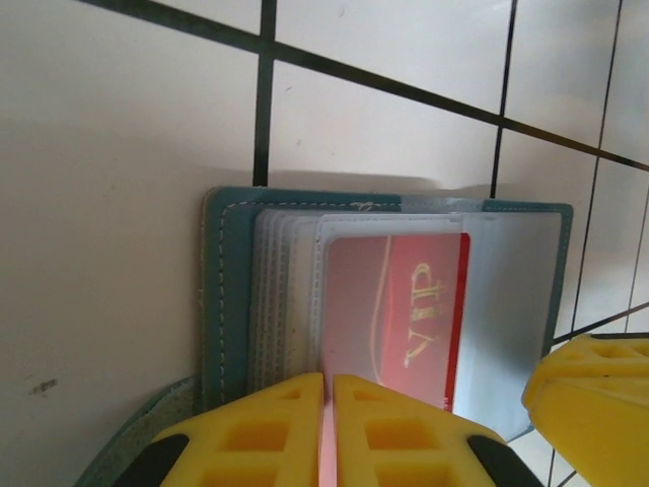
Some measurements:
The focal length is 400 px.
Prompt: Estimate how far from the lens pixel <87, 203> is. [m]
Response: 0.071 m

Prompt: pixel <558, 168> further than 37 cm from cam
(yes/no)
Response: no

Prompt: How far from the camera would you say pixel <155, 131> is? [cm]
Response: 7.6 cm

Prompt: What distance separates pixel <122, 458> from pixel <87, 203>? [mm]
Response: 51 mm

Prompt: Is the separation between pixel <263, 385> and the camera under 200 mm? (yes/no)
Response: yes

